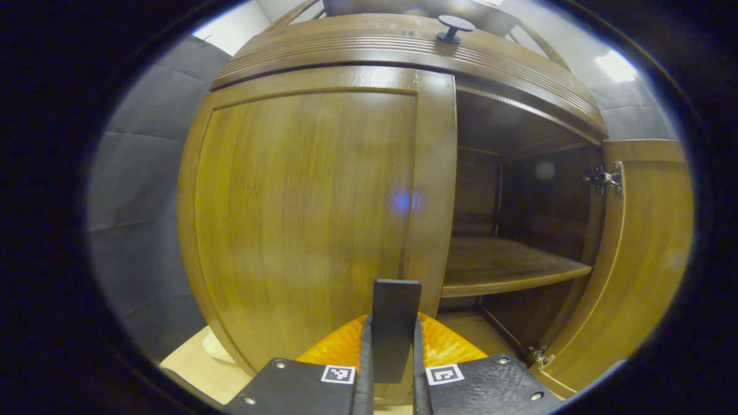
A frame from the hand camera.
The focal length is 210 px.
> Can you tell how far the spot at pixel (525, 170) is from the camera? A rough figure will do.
37 cm, roughly.
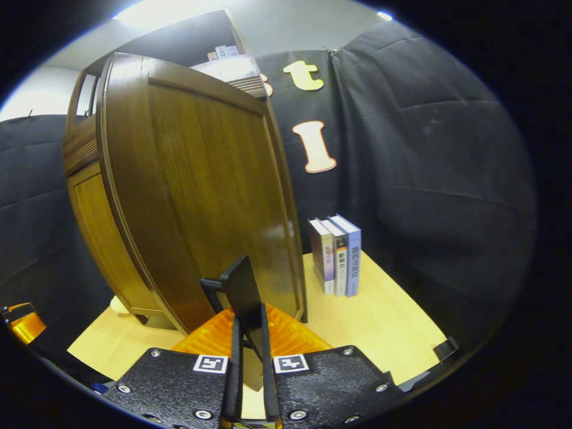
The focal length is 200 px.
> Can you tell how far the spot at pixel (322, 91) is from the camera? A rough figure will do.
87 cm, roughly.
